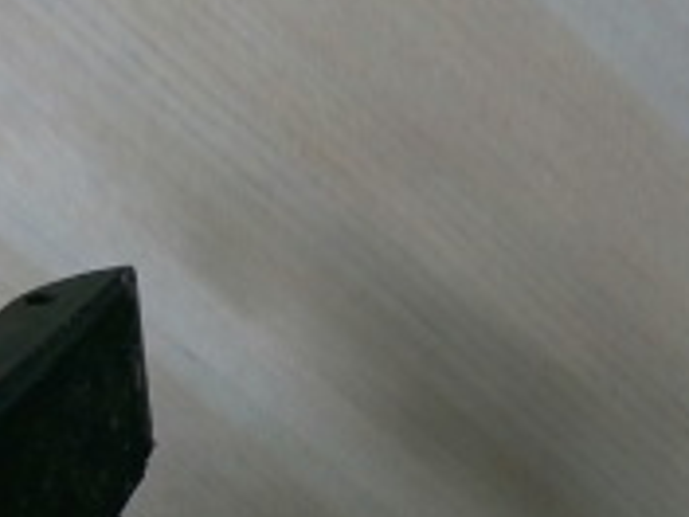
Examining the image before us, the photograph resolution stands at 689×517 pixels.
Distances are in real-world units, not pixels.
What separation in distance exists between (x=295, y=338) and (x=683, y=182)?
66 millimetres

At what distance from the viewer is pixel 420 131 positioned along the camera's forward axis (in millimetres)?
130

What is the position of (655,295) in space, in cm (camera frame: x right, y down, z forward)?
(5.0, 0.6, 13.2)

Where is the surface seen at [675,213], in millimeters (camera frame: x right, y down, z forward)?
(52, -7, 129)

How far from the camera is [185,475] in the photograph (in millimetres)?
141

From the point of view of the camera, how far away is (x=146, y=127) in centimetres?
13.3

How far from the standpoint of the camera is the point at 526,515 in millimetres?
139

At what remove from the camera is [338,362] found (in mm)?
137

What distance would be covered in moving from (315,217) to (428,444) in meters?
0.041

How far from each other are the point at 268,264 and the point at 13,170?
4.1 cm

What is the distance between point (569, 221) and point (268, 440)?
59 mm

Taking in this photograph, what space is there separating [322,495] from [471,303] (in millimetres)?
40

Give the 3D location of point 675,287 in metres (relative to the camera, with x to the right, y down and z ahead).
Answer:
(0.053, 0.005, 0.131)

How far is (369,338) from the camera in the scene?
13.6 centimetres

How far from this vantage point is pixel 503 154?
130 mm

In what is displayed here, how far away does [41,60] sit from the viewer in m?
0.133

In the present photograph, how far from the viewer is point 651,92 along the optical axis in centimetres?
12.7

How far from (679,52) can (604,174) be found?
2.2 cm
